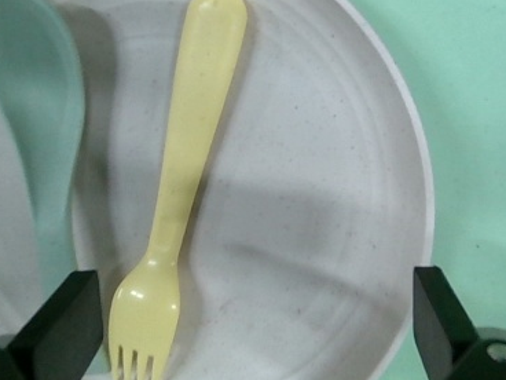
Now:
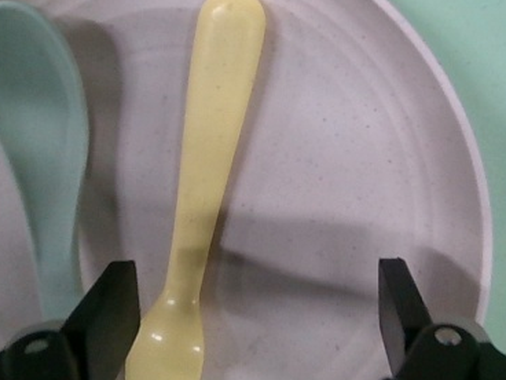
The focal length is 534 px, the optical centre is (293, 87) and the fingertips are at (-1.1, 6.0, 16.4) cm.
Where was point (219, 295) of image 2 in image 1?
[196, 259]
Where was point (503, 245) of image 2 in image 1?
[450, 227]
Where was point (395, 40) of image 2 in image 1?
[359, 40]
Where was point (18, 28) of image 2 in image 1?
[25, 13]
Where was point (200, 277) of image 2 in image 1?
[179, 242]
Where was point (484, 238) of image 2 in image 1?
[427, 219]
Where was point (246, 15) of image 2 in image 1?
[230, 12]
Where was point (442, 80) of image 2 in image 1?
[397, 78]
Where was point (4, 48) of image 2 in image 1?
[12, 31]
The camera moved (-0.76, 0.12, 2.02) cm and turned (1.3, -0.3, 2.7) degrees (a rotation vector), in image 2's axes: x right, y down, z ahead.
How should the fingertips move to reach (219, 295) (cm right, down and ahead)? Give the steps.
In image 1: (196, 259)
Lens distortion: small
Without the rotation = (196, 259) rotated by (-1.3, 0.3, -2.7) degrees = (207, 277)
Parallax in y = 277 - 295 = -18 px
Pixels from centre = 277 - 87 = 190 px
Depth = (focal length * move down - pixels from centre * move ahead) / parallax = (534 * 0.12 - 190 * 2.02) / (-18) = (64.08 - 383.8) / (-18) = -319.72 / (-18) = 17.8 cm
Right of the camera = (x - centre x) * depth / focal length = (219 - 293) * 17.8 / 534 = -2.5 cm
Down from the camera = (y - centre y) * depth / focal length = (295 - 87) * 17.8 / 534 = 6.9 cm
Offset = (right, down, depth) - fingertips = (-2.5, 6.9, 17.8) - (-1.1, 6.0, 16.4) = (-1.4, 0.9, 1.4) cm
Is that point where the fingertips would close? maybe
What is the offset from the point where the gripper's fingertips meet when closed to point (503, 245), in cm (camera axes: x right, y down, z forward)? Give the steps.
In image 1: (450, 227)
Lens distortion: small
Without the rotation = (450, 227) rotated by (-1.3, 0.3, -2.7) degrees = (461, 233)
Parallax in x = 461 - 503 = -42 px
Pixels from centre = 461 - 293 = 168 px
Depth = (focal length * move right - pixels from centre * move ahead) / parallax = (534 * (-0.76) - 168 * 2.02) / (-42) = (-405.84 - 339.36) / (-42) = -745.2 / (-42) = 17.7 cm
Right of the camera = (x - centre x) * depth / focal length = (503 - 293) * 17.7 / 534 = 7.0 cm
Down from the camera = (y - centre y) * depth / focal length = (245 - 87) * 17.7 / 534 = 5.2 cm
Offset = (right, down, depth) - fingertips = (7.0, 5.2, 17.7) - (-1.1, 6.0, 16.4) = (8.1, -0.8, 1.3) cm
Is that point where the fingertips would close? no
